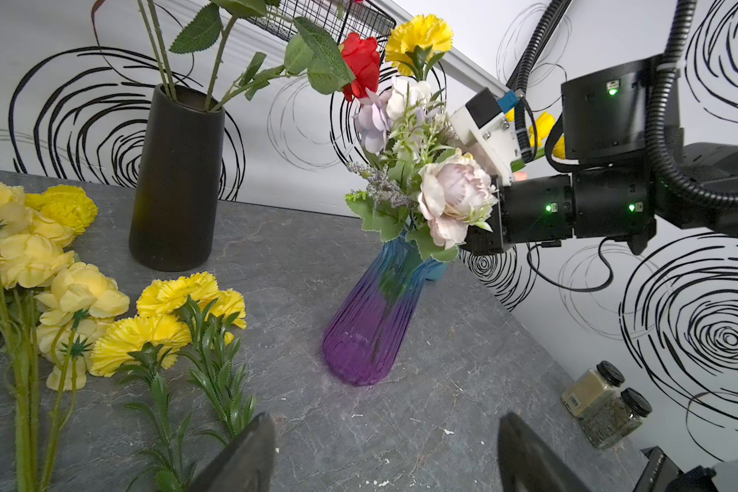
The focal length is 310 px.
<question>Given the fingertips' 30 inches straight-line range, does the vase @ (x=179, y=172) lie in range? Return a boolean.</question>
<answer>true</answer>
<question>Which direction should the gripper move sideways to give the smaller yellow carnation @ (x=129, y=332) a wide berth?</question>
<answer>right</answer>
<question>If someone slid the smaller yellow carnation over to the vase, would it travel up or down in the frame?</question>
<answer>up</answer>
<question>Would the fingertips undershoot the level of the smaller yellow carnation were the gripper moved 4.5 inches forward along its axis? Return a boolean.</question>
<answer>true</answer>
